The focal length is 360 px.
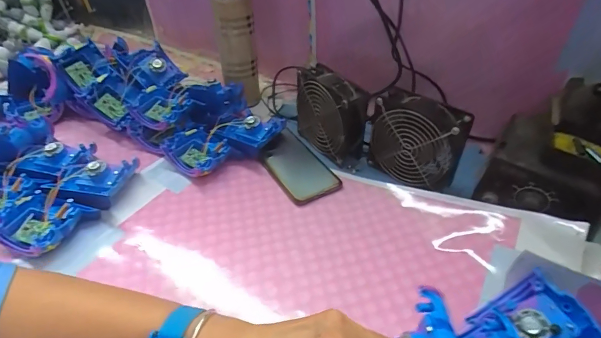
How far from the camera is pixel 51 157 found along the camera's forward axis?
1.666 ft

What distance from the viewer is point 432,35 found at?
53.3cm

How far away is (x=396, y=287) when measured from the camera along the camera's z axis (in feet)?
1.291

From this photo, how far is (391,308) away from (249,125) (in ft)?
1.097

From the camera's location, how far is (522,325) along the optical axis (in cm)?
29.8

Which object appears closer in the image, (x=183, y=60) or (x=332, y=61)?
(x=332, y=61)

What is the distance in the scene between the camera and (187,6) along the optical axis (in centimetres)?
105.2

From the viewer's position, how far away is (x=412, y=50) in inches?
21.51

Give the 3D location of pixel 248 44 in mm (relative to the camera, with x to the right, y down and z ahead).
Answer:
(-87, -211, 611)

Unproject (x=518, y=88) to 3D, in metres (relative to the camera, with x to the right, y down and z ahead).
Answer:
(0.326, -0.121, 0.542)

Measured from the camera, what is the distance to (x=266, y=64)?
2.313ft

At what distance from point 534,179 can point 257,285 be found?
343mm

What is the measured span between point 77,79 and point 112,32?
0.322 meters

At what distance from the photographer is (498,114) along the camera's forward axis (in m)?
0.569

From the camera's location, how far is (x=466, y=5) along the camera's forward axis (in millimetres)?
505

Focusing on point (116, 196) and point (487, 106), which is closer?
point (116, 196)

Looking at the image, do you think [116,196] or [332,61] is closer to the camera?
[116,196]

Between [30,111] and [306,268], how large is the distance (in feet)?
1.782

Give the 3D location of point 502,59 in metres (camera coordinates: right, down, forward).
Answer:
(0.298, -0.162, 0.534)

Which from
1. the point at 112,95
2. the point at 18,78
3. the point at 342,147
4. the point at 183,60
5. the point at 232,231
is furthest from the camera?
the point at 183,60

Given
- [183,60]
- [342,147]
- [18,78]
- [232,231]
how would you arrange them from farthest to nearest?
1. [183,60]
2. [18,78]
3. [342,147]
4. [232,231]

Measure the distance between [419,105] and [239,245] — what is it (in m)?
0.291

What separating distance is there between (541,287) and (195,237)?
1.204 feet
